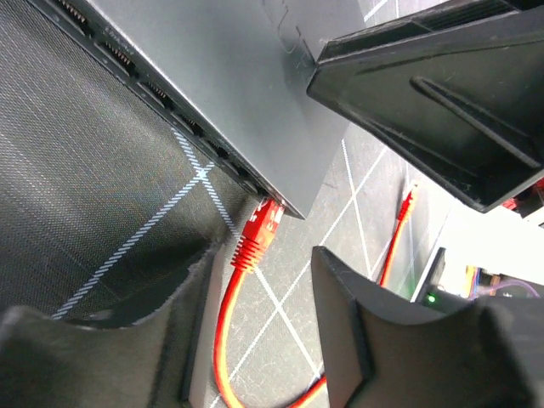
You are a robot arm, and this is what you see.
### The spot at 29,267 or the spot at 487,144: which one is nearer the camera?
The spot at 29,267, I think.

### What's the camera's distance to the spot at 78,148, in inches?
Roughly 3.9 inches from the viewpoint.

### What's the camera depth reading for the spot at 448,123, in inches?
4.5 inches, roughly.

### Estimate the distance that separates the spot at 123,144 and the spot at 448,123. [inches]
About 4.4 inches, straight-line.

